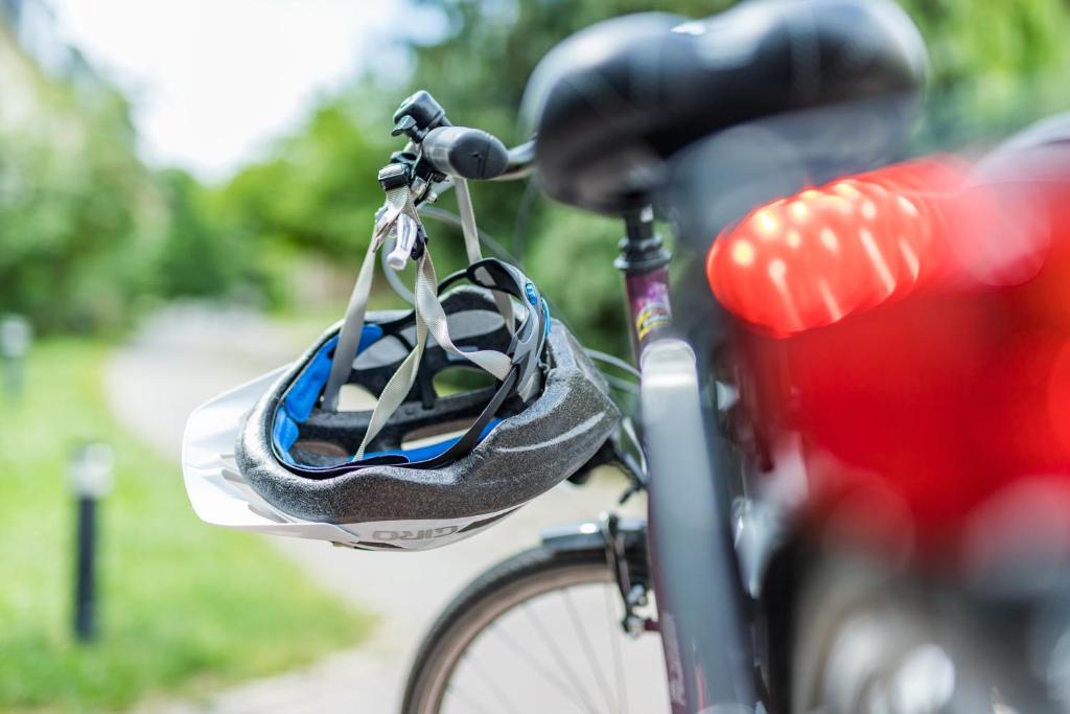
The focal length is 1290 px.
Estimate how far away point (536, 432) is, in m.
0.93
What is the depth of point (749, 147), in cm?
83.1
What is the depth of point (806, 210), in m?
0.81
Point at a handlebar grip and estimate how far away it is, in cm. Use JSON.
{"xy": [465, 152], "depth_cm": 92.5}
